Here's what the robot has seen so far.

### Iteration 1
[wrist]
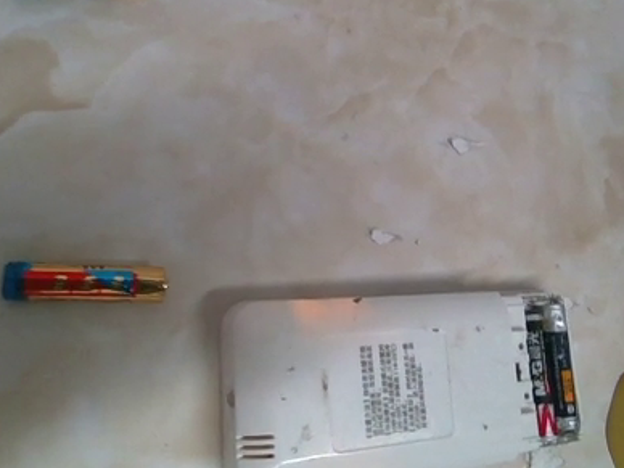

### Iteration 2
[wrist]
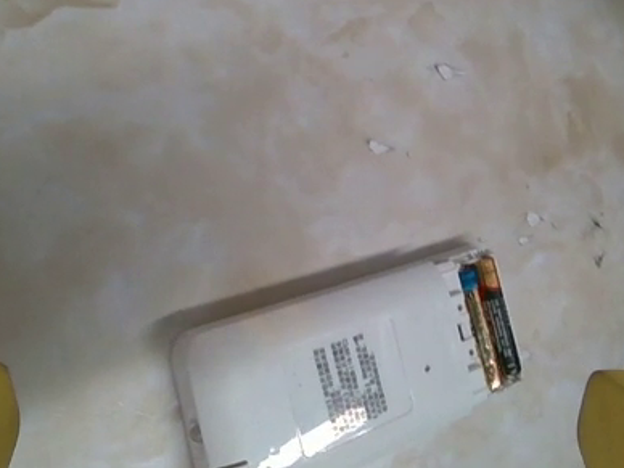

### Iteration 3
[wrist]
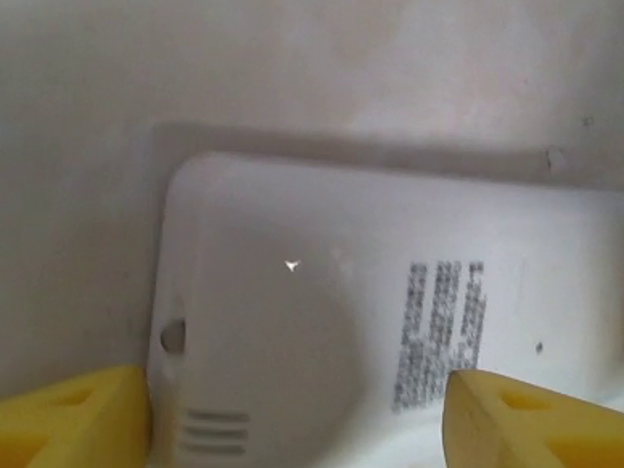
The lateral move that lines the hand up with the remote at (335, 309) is 5 millimeters right.
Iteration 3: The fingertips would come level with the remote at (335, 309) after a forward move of 7 millimeters.
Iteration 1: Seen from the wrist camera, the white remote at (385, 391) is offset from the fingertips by 25 millimeters right.
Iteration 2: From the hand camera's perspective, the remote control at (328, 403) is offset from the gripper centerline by 71 millimeters down.
